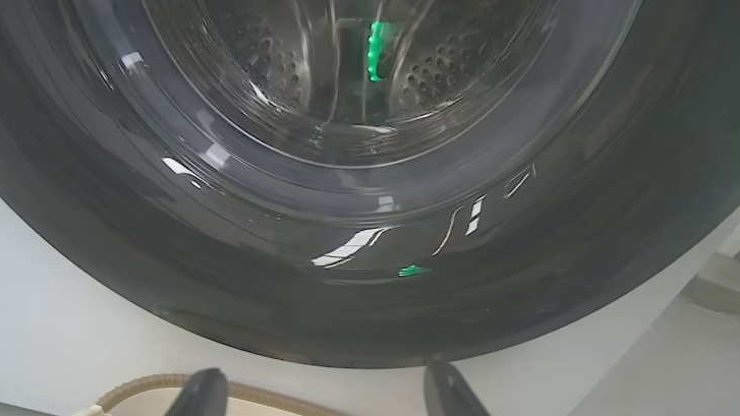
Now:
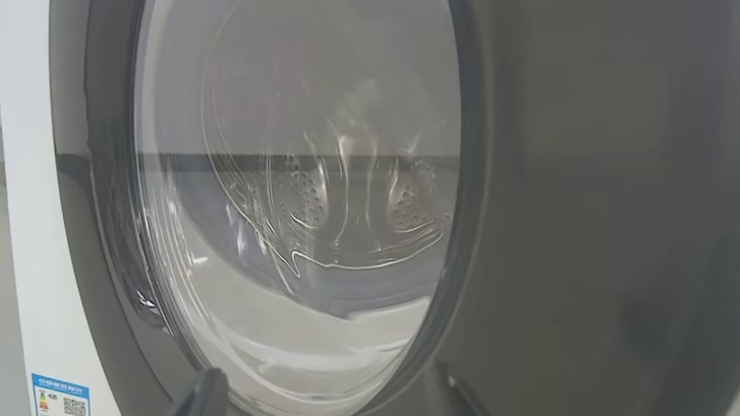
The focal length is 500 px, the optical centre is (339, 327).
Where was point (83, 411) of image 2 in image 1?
out of view
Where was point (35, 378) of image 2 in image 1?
out of view
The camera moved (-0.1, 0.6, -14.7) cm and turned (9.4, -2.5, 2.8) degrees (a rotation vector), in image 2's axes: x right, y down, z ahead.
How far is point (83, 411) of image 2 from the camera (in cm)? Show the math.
Same point in image 1: out of view, so can't triangulate
Estimated depth ≈ 59.4 cm
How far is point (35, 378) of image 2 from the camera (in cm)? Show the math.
Same point in image 1: out of view, so can't triangulate
Estimated depth ≈ 57.4 cm
